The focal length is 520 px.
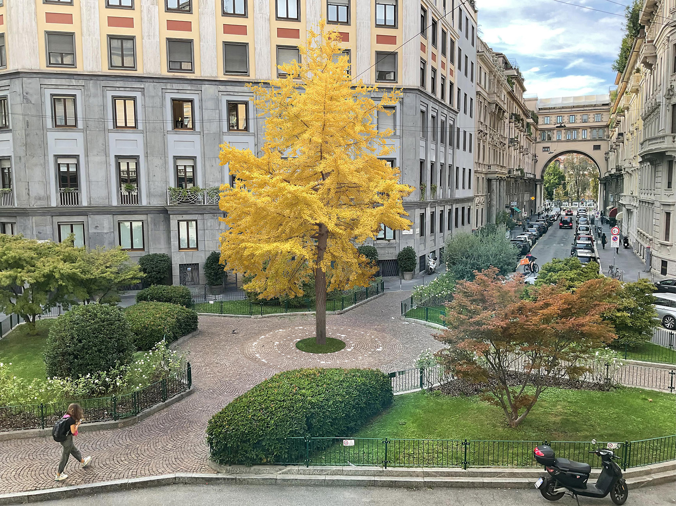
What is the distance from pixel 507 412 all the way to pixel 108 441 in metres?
9.90

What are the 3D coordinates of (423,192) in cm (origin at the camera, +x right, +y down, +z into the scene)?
(645, -455, 3909)

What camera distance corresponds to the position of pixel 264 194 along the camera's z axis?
58.4ft

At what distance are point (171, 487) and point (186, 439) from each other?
2.04 meters

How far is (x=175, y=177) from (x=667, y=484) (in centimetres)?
3004

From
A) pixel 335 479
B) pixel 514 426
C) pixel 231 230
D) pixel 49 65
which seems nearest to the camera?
pixel 335 479

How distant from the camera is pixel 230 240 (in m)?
19.4

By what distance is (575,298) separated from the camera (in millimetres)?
11812

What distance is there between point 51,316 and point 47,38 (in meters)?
16.8

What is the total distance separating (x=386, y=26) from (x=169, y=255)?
70.3 feet

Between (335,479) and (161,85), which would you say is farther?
(161,85)

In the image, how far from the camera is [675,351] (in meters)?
19.4

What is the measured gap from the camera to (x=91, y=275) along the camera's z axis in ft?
69.9

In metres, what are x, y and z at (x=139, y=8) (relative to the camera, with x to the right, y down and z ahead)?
(-12.16, -14.92, 31.67)

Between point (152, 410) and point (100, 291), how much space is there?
10759 mm

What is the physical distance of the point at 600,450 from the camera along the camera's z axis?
10.3 meters

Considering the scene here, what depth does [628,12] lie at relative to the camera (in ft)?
179

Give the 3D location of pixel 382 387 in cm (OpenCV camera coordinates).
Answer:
(121, 368, 1420)

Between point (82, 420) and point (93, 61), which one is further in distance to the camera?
point (93, 61)

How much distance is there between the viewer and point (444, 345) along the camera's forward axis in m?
21.0

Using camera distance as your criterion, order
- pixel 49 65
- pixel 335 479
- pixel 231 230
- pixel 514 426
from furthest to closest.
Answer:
pixel 49 65 > pixel 231 230 > pixel 514 426 > pixel 335 479

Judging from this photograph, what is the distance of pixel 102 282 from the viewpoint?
862 inches
